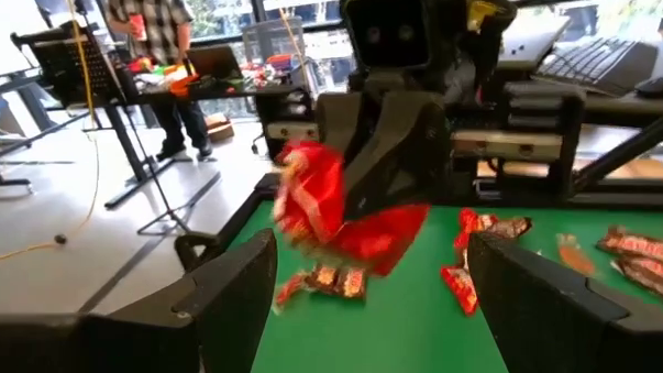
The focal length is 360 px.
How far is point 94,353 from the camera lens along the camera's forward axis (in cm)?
3.8

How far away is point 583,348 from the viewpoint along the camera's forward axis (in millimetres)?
62

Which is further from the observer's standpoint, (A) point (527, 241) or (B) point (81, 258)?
(B) point (81, 258)

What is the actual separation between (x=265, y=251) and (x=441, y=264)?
42.8 centimetres

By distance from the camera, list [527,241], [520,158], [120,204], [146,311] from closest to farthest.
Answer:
[146,311], [520,158], [527,241], [120,204]

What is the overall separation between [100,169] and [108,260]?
1524 millimetres

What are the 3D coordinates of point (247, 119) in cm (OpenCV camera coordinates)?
(-83.9, -67.4, 357.5)

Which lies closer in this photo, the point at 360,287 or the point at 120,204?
the point at 360,287

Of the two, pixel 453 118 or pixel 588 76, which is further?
pixel 588 76

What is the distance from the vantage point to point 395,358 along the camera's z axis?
1.213 ft

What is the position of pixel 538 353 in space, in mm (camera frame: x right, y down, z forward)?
(43, 35, 74)

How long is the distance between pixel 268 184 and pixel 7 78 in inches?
154.30

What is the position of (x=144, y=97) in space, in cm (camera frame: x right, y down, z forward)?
(-106.6, -50.8, 201.5)

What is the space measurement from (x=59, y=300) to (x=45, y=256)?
536mm

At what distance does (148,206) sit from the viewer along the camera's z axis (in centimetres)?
252.1

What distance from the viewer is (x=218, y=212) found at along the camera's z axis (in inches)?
90.84

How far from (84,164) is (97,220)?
48.74 inches

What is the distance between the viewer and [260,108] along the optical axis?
233 mm

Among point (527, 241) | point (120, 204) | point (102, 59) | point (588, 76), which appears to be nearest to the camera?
point (527, 241)

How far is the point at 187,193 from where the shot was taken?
2589mm

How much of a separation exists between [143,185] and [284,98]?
9.812 feet

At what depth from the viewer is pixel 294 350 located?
39.3 cm

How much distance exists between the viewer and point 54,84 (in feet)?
6.728
